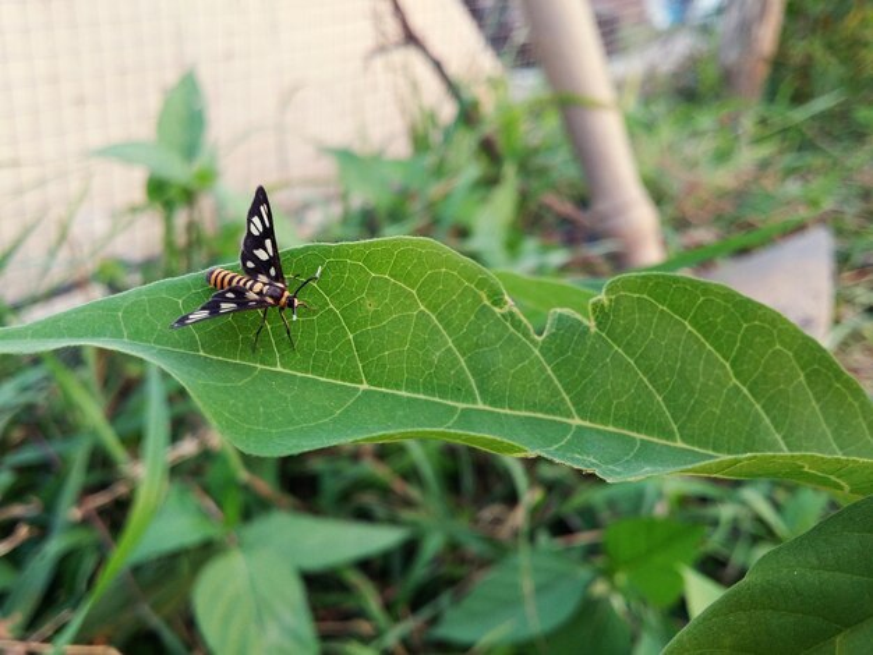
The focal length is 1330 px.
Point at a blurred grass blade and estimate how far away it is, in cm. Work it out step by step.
Position in the image: (141, 496)
Endpoints: (66, 644), (158, 371)
Size in pixels = √((158 − 66)² + (644 − 371)²) = 288 px
True size ≈ 7.5 cm
Distance from the camera = focal length × true size / size in pixels = 1330 × 7.5 / 288 = 34.6 cm
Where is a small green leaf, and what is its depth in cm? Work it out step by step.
Position in the image: (320, 540)
Endpoints: (240, 535), (402, 541)
Size in pixels = √((402 − 240)² + (541 − 535)²) = 162 px
True size ≈ 4.7 cm
Distance from the camera = focal length × true size / size in pixels = 1330 × 4.7 / 162 = 38.6 cm
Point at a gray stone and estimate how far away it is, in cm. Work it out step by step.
Position in the image: (788, 279)
Endpoints: (699, 273), (833, 289)
Size in pixels = √((833 − 699)² + (289 − 273)²) = 135 px
True size ≈ 6.3 cm
Distance from the camera = focal length × true size / size in pixels = 1330 × 6.3 / 135 = 62.1 cm
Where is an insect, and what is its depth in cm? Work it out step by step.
Position in the image: (254, 276)
Endpoints: (251, 347), (265, 191)
Size in pixels = √((265 − 251)² + (347 − 191)²) = 157 px
True size ≈ 2.7 cm
Distance from the camera = focal length × true size / size in pixels = 1330 × 2.7 / 157 = 22.9 cm
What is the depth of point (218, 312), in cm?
21.7
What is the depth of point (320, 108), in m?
0.847
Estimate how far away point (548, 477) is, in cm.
47.1
